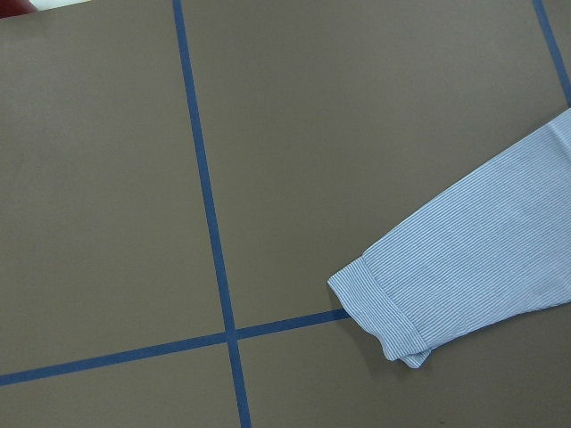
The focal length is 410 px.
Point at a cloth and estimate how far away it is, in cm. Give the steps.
Location: (480, 258)
Endpoints: (446, 190), (524, 312)
Size in pixels = √((524 - 446)² + (312 - 190)²) = 145 px
Actual size ≈ 14.0 cm
Distance = focal length × actual size / size in pixels = 410 × 14.0 / 145 = 39.6 cm
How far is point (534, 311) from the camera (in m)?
0.407
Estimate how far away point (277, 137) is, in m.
0.445
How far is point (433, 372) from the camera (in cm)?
40.1
